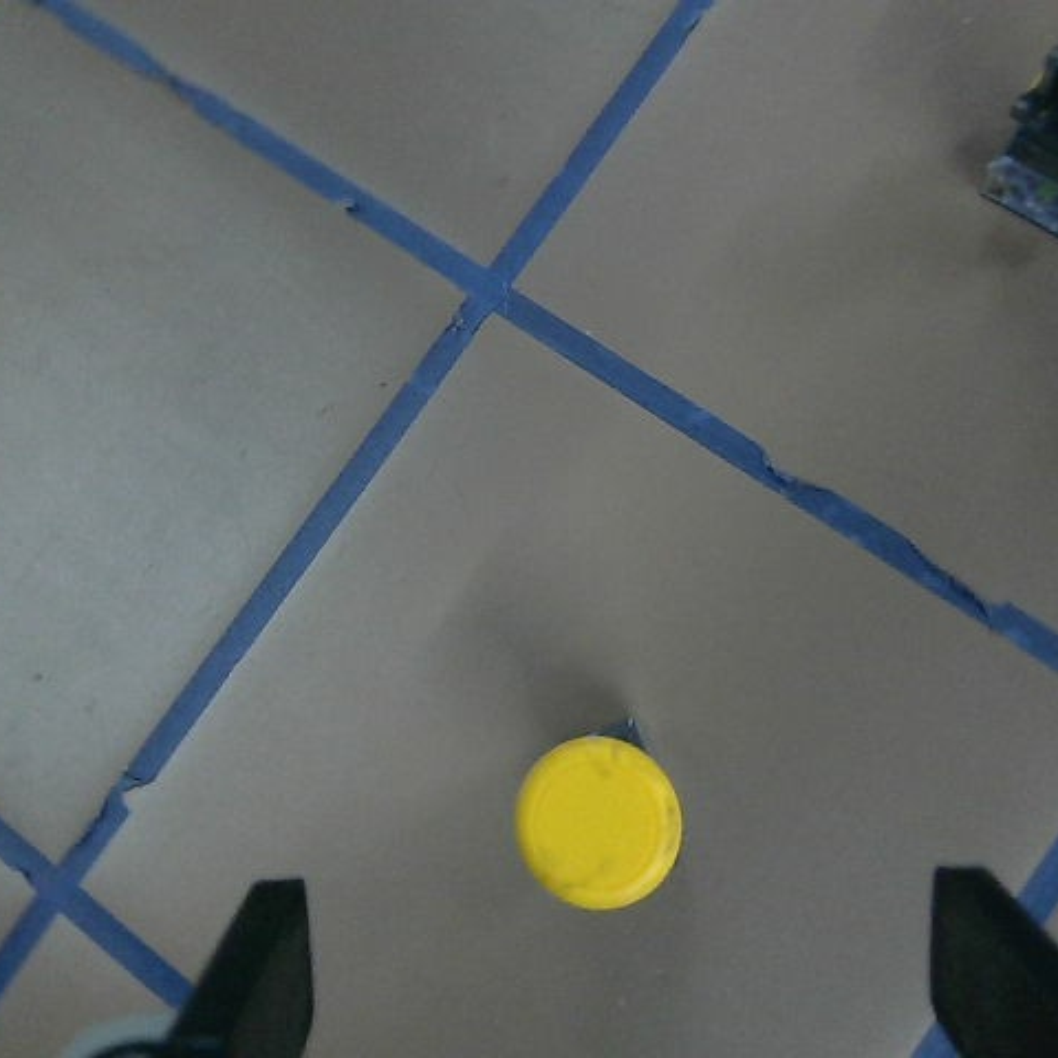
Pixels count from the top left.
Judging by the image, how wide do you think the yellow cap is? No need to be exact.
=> 0.04 meters
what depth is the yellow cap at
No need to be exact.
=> 0.24 meters
